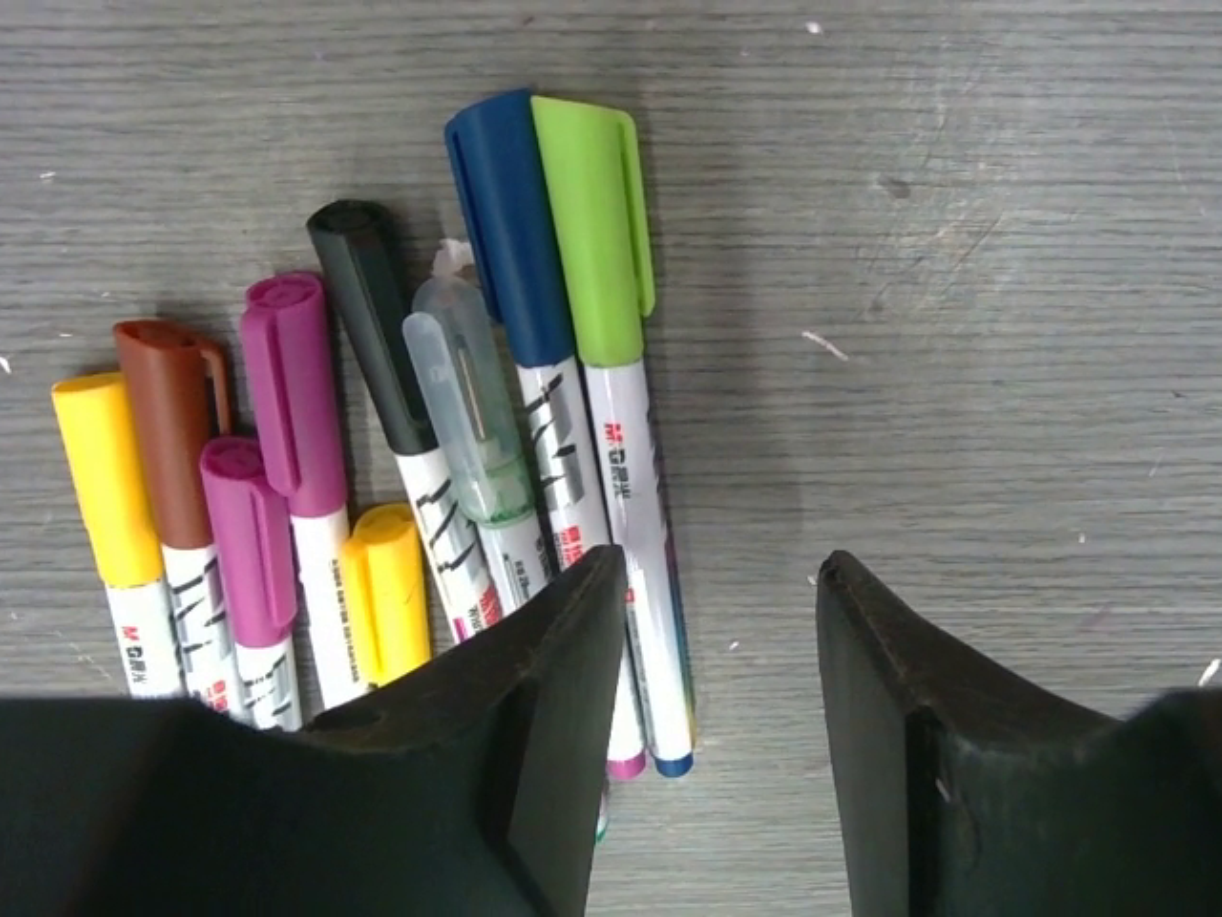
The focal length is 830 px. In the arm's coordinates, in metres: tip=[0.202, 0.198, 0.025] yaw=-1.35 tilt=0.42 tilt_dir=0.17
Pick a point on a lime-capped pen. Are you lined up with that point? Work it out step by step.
Lime-capped pen: pixel (631, 478)
Spot straight below the gripper: (715, 522)
Gap right in the picture ≈ -0.015 m
Gap up in the picture ≈ 0.015 m
Picture right, in the arm's axes = (cos(yaw), sin(yaw)) = (cos(-1.35), sin(-1.35)) = (0.219, -0.976)
Picture up, in the arm's axes = (-sin(yaw), cos(yaw)) = (0.976, 0.219)
Move = gap right × picture right + gap up × picture up = -0.015 × (0.219, -0.976) + 0.015 × (0.976, 0.219) = (0.011, 0.018) m
Goal = tip + move = (0.202, 0.198) + (0.011, 0.018) = (0.213, 0.216) m
Distance to move = √(0.011² + 0.018²) = 0.021 m
Lined up (within 0.02 m)? 0.021 ≥ 0.02, so no
